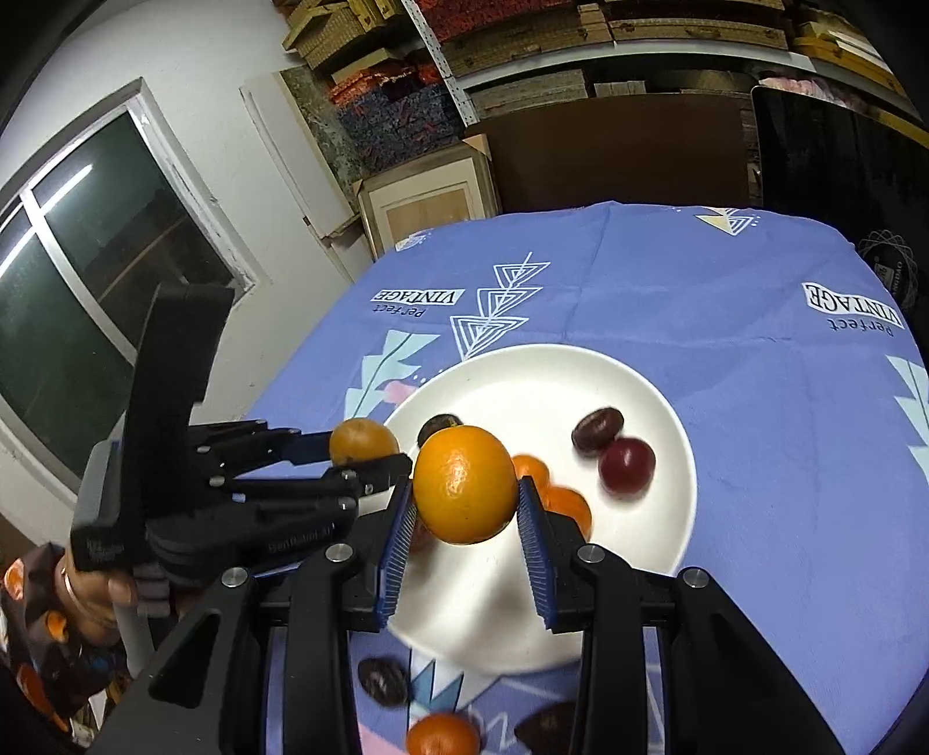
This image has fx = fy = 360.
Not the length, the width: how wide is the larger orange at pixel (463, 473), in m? 0.033 m
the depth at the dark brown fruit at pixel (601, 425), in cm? 23.1 cm
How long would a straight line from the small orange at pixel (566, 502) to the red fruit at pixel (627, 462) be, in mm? 46 mm
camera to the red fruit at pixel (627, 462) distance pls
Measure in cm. 20.4 cm
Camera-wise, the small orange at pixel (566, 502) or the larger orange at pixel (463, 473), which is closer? the larger orange
